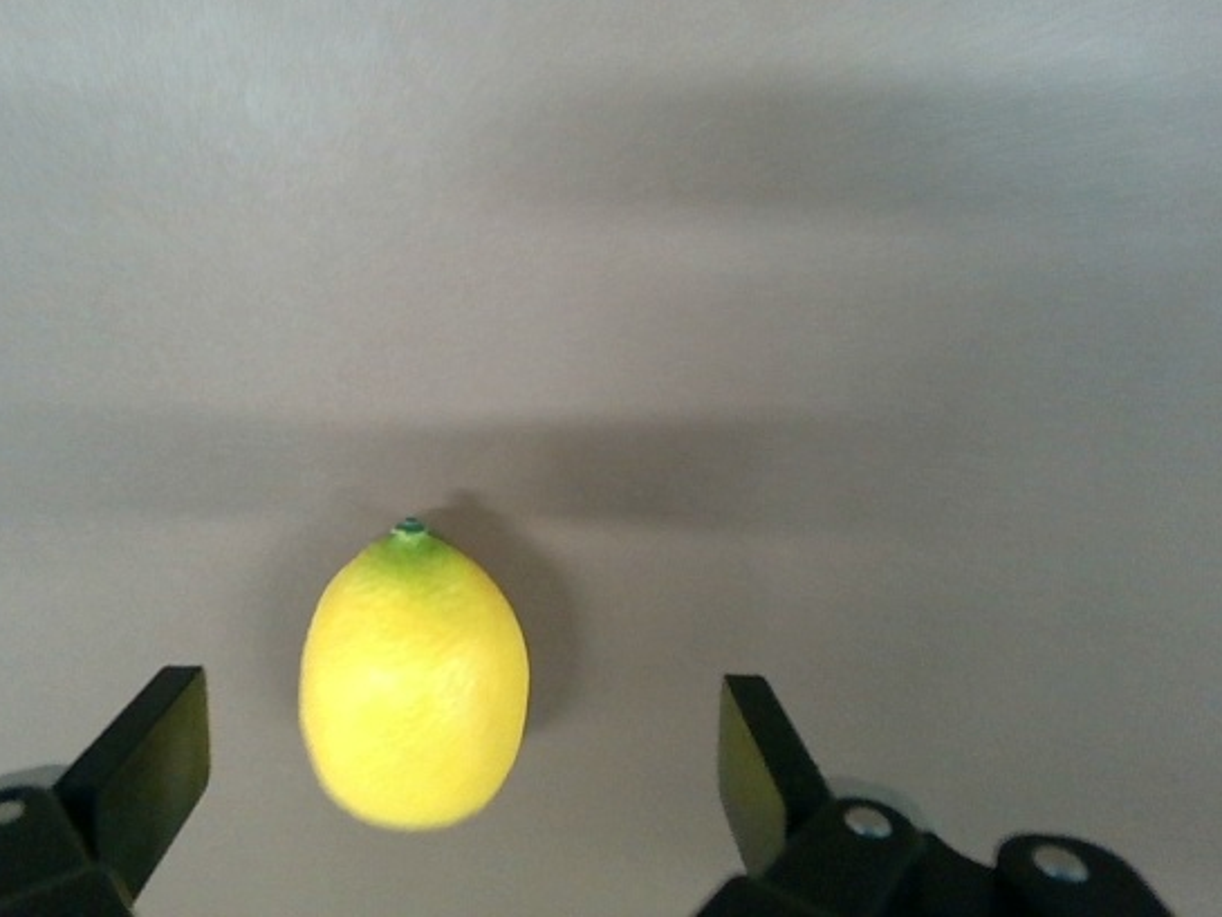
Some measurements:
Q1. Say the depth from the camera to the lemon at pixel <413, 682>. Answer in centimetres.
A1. The lemon at pixel <413, 682> sits about 19.0 cm away.

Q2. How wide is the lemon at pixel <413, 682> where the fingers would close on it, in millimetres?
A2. Best guess: 54 mm.

